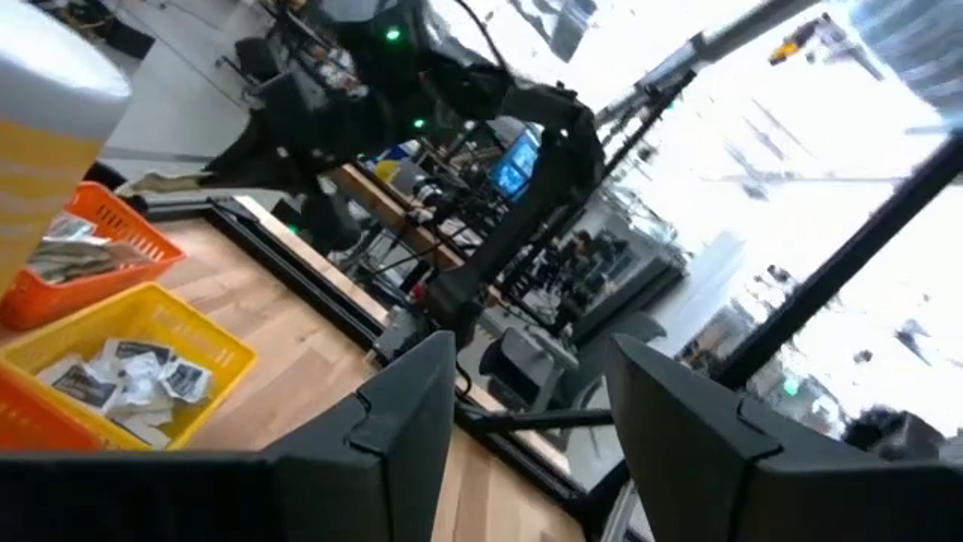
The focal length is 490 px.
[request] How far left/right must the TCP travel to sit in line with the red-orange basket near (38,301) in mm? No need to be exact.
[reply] Left by 328 mm
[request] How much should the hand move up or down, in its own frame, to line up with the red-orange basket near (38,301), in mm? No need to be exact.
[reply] Down by 79 mm
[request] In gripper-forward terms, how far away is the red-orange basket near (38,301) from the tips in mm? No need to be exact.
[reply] 218 mm
